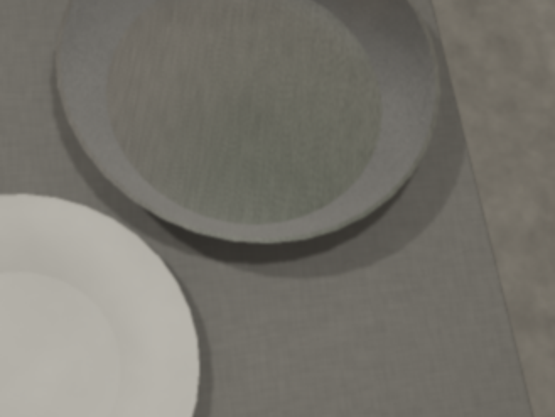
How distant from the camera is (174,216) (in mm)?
453

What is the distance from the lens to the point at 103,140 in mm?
485

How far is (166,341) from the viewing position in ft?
1.49

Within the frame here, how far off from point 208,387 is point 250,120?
0.18 m

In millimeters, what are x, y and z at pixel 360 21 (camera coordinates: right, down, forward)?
(58, -131, 558)

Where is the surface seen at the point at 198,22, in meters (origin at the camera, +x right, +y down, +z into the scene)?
(-0.054, -0.127, 0.548)

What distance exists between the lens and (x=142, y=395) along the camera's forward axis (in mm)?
442

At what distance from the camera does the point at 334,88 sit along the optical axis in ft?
1.79

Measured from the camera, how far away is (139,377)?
0.45 metres

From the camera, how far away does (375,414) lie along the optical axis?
0.47m

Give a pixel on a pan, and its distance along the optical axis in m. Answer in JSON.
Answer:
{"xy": [248, 70], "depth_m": 0.540}

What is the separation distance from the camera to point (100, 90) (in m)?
0.51
